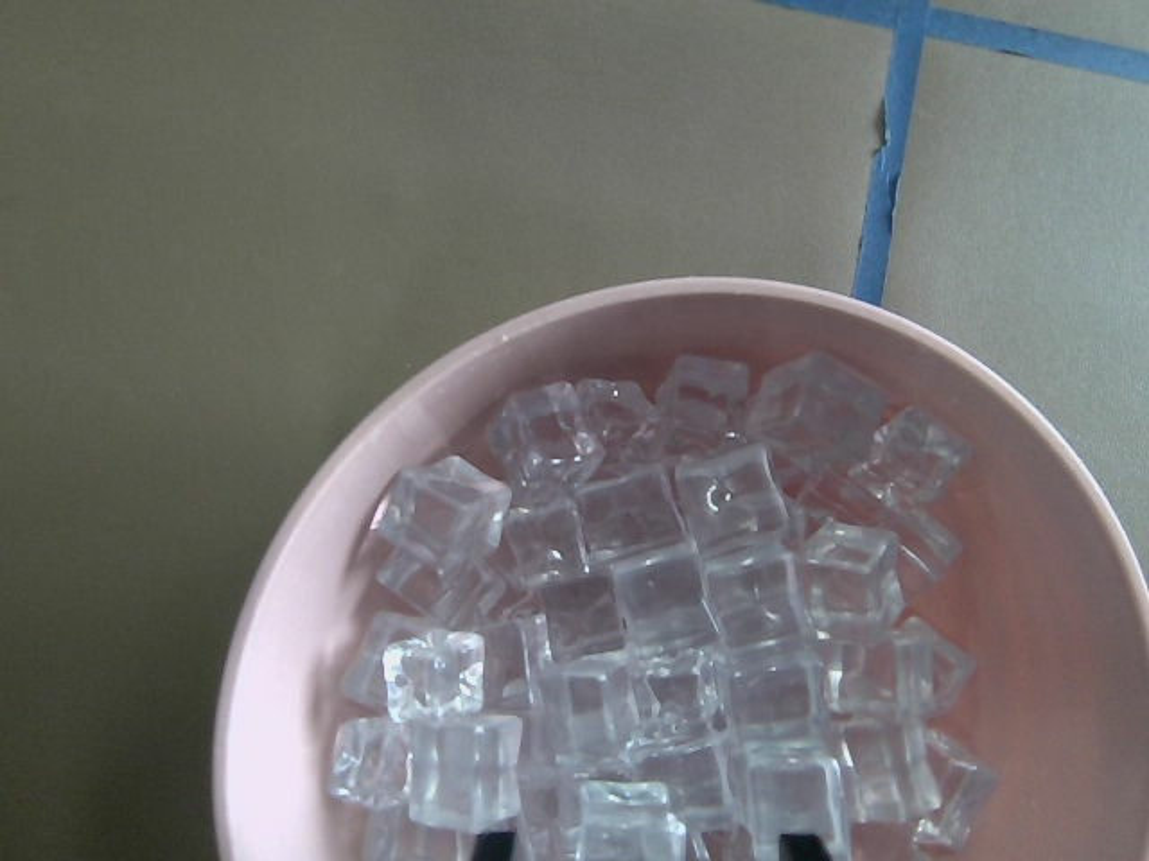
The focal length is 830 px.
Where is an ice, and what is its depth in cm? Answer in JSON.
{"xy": [464, 788], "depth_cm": 20.2}
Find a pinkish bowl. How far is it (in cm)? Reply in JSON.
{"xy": [1043, 596], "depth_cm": 20.3}
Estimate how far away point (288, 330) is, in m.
0.26
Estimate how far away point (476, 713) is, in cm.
20.7
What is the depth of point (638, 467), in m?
0.21
